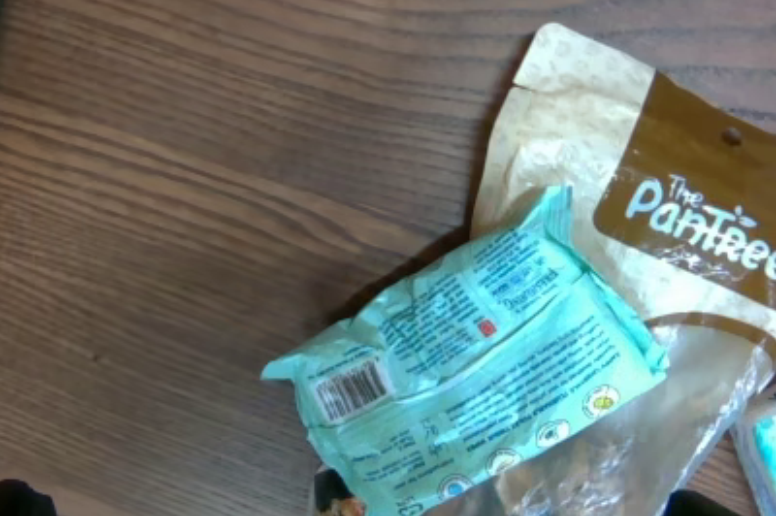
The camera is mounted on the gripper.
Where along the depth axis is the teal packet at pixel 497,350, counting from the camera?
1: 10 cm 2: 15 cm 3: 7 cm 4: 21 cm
4
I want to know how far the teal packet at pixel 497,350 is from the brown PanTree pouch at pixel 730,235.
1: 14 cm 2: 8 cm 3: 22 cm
2
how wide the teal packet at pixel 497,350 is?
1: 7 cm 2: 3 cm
1
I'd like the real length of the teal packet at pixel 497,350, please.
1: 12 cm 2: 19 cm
1
